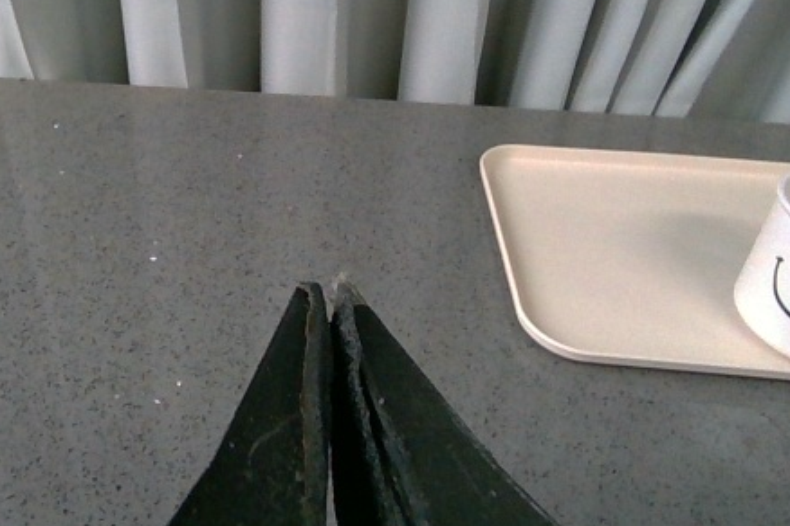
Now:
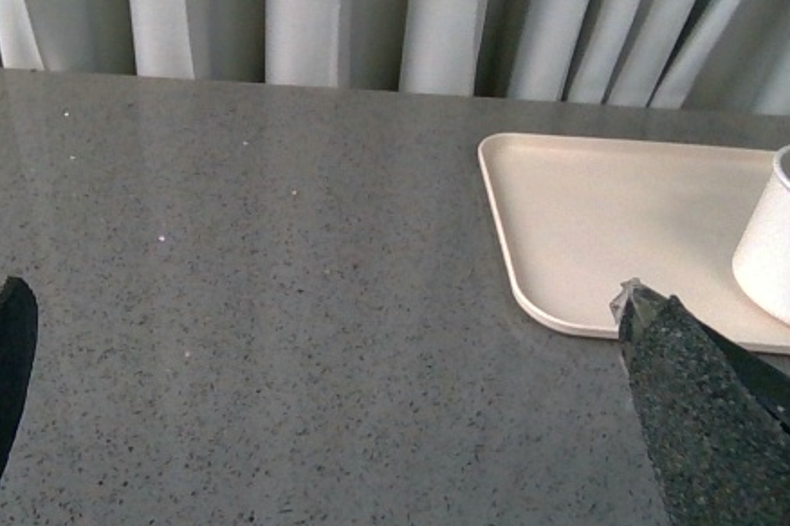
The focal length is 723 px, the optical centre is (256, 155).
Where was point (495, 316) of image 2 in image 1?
[498, 340]
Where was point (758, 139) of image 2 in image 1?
[766, 149]
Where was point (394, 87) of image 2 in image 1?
[392, 95]
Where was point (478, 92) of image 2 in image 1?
[479, 100]
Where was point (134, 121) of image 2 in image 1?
[126, 133]
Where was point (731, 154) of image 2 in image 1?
[739, 165]
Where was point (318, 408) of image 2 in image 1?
hidden
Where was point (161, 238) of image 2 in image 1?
[152, 258]
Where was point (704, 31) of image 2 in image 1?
[711, 38]
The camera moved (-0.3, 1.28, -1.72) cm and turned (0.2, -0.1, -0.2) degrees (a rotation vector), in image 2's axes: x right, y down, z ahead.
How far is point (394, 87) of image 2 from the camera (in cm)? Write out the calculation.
Same point in image 1: (392, 95)
Lens distortion: small
Corrected for the turn = (392, 95) rotated by (-0.2, 0.1, 0.2) degrees = (393, 98)
Disparity in y = 98 - 87 = 11 px
Pixels from centre = 98 - 155 = -57 px
Depth = (focal length * move down - pixels from centre * move ahead) / disparity = (723 * 1.28 - (-57) * (-1.72)) / 11 = (925.44 - 98.04) / 11 = 827.4 / 11 = 75.2 cm
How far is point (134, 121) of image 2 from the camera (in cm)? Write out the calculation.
Same point in image 1: (126, 133)
Lens distortion: small
Corrected for the turn = (126, 133) rotated by (-0.2, 0.1, 0.2) degrees = (127, 135)
Disparity in y = 135 - 121 = 14 px
Pixels from centre = 135 - 155 = -20 px
Depth = (focal length * move down - pixels from centre * move ahead) / disparity = (723 * 1.28 - (-20) * (-1.72)) / 14 = (925.44 - 34.4) / 14 = 891.04 / 14 = 63.6 cm
